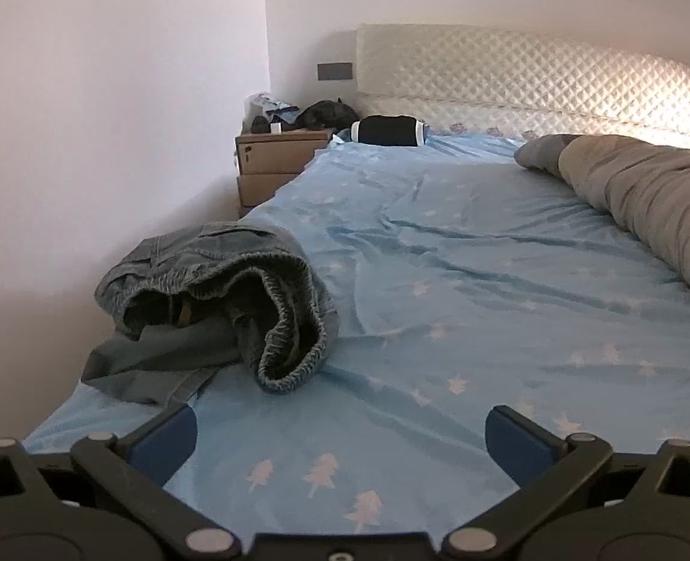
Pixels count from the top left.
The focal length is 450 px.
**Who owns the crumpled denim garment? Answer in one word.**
Unknown

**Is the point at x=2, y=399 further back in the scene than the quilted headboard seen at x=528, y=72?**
No.

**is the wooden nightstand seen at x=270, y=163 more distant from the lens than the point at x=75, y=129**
Yes.

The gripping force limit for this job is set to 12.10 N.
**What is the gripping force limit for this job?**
12.10 N

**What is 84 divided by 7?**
84 divided by 7 is 12.

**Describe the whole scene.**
A bed with a light blue, tree-patterned sheet fills most of the view, with a crumpled dark denim garment on its left side and a bunched grey and beige cover on the right. A pale quilted headboard stands at the far end, beside a wooden nightstand with several items on top. Parts of a dark gripper show along the bottom edge.

